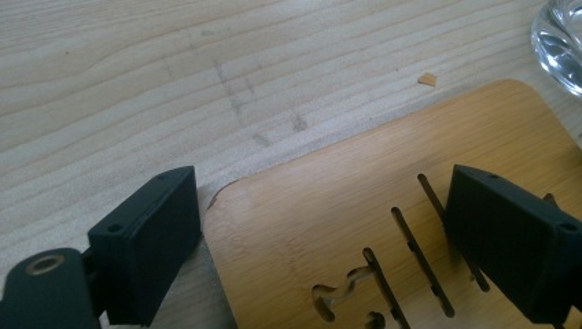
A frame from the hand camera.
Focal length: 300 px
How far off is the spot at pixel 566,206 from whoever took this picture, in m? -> 0.101 metres
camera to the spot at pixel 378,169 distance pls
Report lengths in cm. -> 10.5 centimetres
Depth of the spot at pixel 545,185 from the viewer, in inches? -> 4.2 inches
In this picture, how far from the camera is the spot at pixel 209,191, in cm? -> 10.6 centimetres
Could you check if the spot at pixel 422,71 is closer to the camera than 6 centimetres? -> no
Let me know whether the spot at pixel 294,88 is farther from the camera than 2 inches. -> yes
